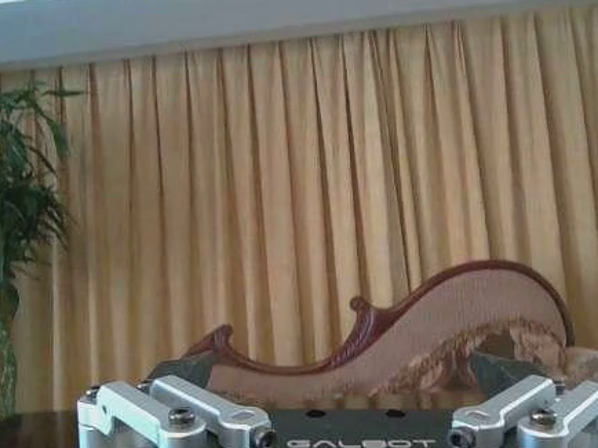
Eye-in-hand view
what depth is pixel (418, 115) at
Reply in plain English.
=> From the lens, pixel (418, 115) is about 270.9 cm away.
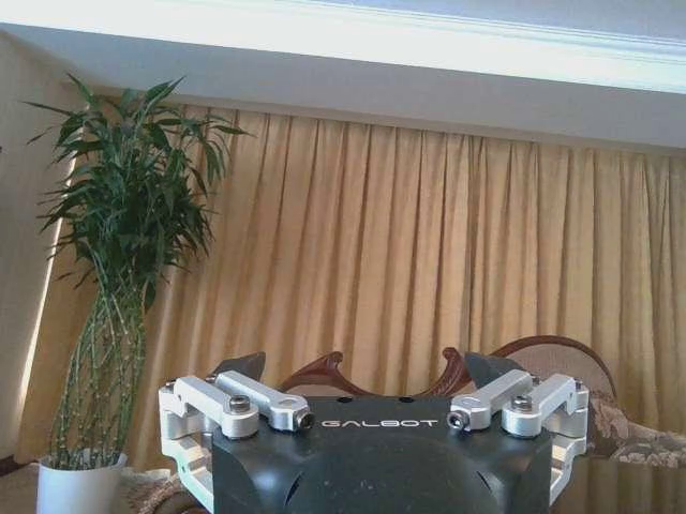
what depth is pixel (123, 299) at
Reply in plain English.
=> From the lens, pixel (123, 299) is about 185.1 cm away.
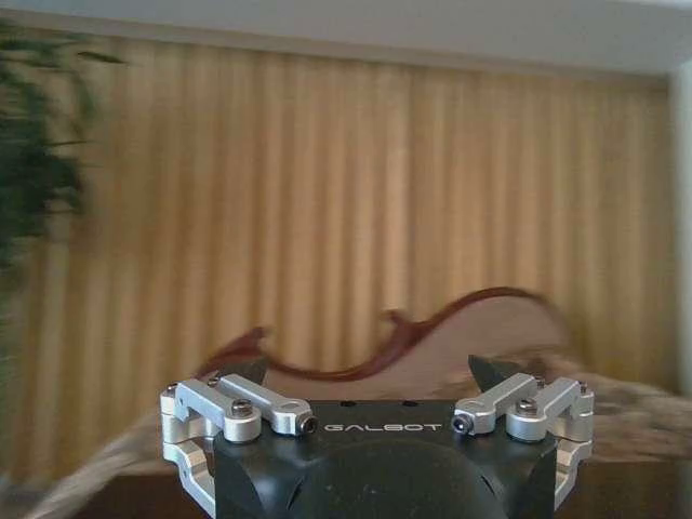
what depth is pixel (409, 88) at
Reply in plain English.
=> From the lens, pixel (409, 88) is about 184.6 cm away.
